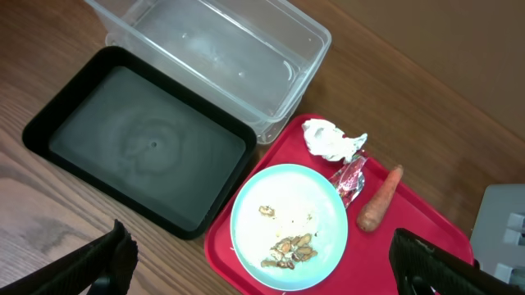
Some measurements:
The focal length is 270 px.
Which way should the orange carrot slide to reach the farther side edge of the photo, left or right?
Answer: Left
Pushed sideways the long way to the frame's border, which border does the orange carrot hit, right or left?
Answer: Left
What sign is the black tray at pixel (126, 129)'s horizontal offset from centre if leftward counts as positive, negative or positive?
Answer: Positive
